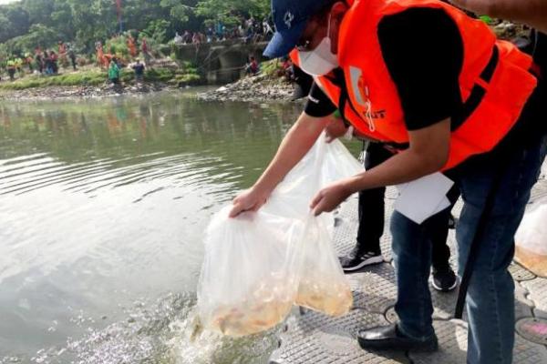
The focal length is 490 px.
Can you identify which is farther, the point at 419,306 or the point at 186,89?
the point at 186,89

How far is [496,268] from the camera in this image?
141cm

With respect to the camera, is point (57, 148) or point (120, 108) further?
point (120, 108)

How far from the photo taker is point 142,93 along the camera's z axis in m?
24.6

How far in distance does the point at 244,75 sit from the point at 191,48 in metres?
8.27

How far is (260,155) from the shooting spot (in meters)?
7.36

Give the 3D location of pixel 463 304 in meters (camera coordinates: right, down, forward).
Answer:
(0.58, 0.38, 1.50)

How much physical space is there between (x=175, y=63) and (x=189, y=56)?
1.28 metres

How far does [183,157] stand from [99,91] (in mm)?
19940

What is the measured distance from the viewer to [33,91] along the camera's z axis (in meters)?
27.5

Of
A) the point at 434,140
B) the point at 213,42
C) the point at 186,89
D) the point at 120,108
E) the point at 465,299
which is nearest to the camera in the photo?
the point at 434,140

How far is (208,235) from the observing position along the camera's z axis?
1.94m

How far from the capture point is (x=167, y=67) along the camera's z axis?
30.0 metres

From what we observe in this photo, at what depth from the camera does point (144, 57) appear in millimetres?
30969

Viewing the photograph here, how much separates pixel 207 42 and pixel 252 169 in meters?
26.8

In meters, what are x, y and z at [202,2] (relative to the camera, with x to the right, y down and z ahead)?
(-5.92, -15.10, 40.78)

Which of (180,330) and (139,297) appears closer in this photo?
(180,330)

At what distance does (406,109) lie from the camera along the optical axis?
1.20m

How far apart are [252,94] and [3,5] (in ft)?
186

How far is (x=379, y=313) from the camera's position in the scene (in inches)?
89.6

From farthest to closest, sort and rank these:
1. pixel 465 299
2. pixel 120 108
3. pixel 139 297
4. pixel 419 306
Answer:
1. pixel 120 108
2. pixel 139 297
3. pixel 419 306
4. pixel 465 299

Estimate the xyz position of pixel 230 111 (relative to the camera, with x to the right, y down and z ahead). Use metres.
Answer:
(-1.25, -2.05, 14.08)

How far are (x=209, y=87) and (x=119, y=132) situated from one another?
15.3m
